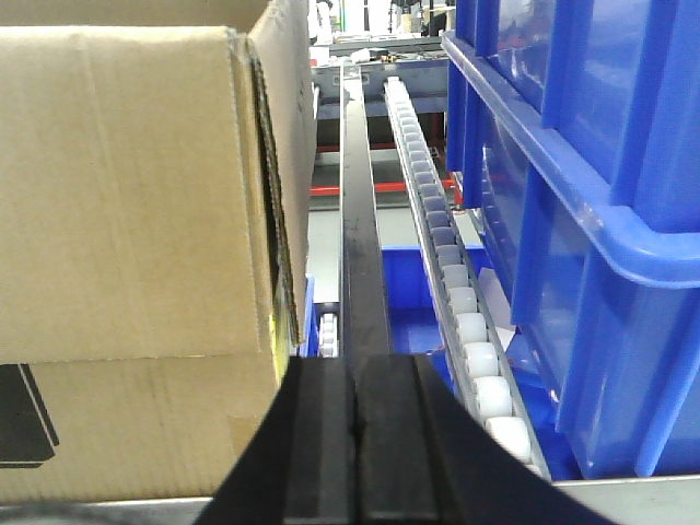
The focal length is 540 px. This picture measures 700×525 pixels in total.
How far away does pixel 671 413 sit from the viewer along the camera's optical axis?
0.262 meters

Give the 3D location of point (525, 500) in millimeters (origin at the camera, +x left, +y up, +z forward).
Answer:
(-21, -31, 66)

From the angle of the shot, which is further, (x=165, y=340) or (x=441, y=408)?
(x=165, y=340)

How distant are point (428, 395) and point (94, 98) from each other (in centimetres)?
14.3

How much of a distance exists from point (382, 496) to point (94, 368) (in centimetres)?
20.5

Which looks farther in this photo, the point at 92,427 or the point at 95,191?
the point at 92,427

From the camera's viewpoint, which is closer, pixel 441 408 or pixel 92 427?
pixel 441 408

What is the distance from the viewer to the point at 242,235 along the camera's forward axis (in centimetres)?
20.0

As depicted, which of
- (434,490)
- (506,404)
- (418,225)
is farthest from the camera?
(418,225)

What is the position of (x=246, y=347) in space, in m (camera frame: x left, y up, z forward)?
(0.043, -0.043, 0.228)

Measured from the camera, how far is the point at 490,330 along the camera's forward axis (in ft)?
1.419

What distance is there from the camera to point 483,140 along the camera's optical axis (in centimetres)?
51.1

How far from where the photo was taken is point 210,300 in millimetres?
213

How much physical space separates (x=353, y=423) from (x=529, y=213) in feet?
0.959

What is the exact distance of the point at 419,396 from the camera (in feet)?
0.305

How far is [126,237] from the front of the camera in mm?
197

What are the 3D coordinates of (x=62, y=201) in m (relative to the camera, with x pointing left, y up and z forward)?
(0.099, 0.014, 0.189)

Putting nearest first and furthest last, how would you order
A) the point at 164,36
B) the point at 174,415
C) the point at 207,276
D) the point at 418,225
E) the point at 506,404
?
the point at 164,36 < the point at 207,276 < the point at 174,415 < the point at 506,404 < the point at 418,225

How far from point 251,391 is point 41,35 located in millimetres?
167

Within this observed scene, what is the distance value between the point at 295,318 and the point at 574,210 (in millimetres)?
148

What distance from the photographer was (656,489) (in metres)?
0.294

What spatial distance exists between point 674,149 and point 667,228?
3.2 cm

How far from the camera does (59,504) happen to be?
293 millimetres
